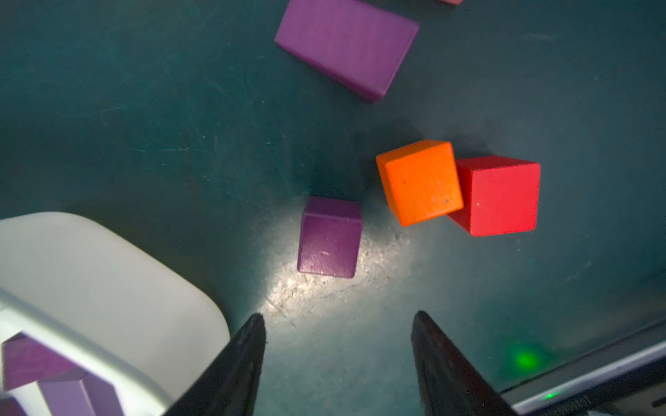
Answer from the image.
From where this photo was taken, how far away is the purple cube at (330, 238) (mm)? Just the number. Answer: 110
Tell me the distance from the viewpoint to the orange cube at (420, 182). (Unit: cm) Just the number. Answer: 10
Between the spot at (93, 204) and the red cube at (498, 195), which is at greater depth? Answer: spot at (93, 204)
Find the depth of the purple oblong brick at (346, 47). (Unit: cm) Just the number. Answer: 10
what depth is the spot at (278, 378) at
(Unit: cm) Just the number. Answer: 16
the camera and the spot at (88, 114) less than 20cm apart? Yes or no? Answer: yes
